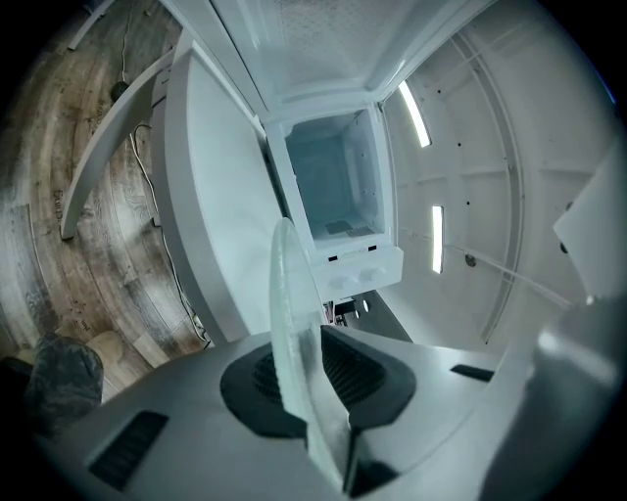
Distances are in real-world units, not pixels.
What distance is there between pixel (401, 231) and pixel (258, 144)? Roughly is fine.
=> 5.0 m
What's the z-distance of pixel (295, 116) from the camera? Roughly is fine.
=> 0.2 m
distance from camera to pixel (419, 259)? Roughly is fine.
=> 3.5 m
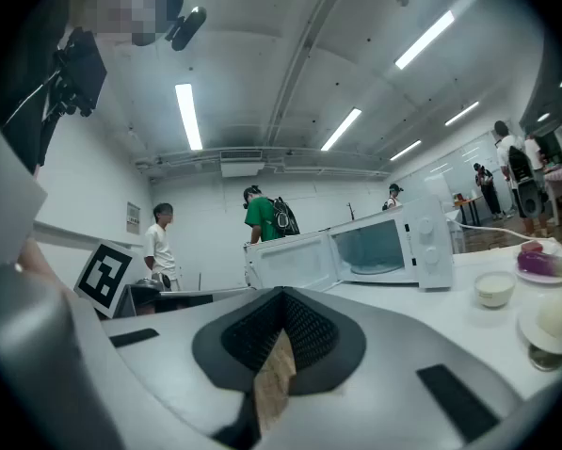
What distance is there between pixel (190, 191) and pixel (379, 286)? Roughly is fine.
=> 3.9 m
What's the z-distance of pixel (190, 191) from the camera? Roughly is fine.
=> 3.1 m
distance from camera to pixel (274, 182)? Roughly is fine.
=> 3.8 m
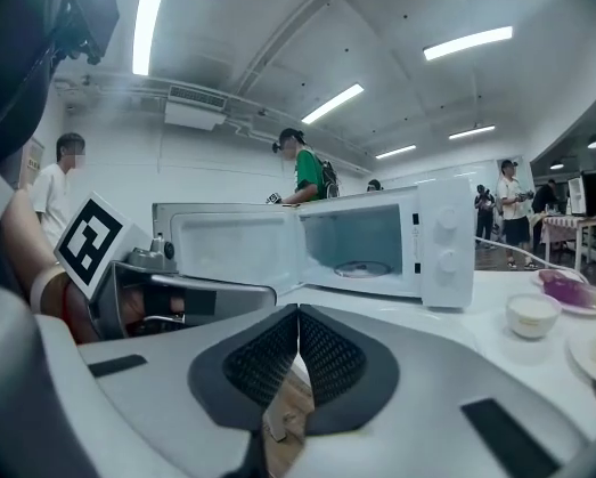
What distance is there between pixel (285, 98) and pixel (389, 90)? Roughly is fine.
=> 2.2 m
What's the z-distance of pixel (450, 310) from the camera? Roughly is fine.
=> 0.3 m
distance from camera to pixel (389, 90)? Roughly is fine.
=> 2.6 m
